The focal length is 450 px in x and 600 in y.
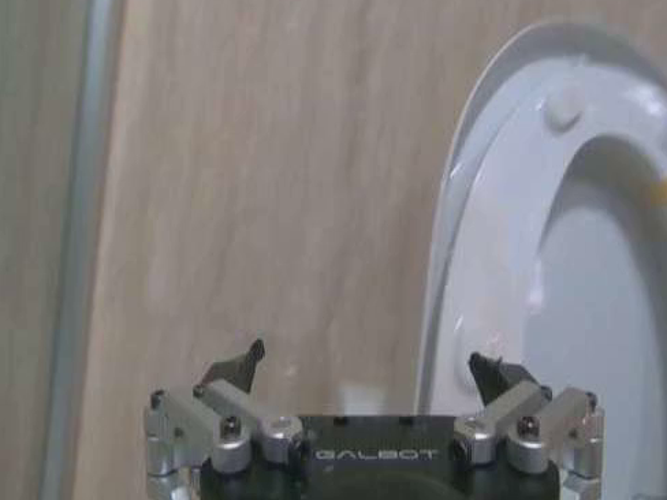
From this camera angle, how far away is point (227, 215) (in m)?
0.710

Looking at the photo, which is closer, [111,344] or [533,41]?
[533,41]

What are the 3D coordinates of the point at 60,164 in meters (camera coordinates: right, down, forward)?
(-0.385, -0.091, 0.631)

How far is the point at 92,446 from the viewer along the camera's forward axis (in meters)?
0.708

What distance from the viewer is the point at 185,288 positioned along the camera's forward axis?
0.711 meters

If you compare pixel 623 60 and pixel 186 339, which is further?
pixel 186 339

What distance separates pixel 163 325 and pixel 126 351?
0.063 meters

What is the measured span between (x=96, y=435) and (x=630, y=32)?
102.5cm

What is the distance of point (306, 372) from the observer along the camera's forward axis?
747mm

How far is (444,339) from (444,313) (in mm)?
16

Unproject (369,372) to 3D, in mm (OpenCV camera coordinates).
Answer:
(61, 157, 763)

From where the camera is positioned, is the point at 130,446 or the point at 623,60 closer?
the point at 623,60

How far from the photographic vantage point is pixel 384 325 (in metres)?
0.759

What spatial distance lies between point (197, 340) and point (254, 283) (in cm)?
11.3

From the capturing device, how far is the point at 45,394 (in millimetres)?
667

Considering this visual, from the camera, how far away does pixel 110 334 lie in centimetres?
70.2

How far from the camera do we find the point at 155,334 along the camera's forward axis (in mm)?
710

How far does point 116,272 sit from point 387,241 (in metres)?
0.430

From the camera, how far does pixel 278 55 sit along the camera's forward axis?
2.307 ft

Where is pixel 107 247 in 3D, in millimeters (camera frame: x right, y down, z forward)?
(-349, -3, 693)

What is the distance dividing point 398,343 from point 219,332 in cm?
29.9
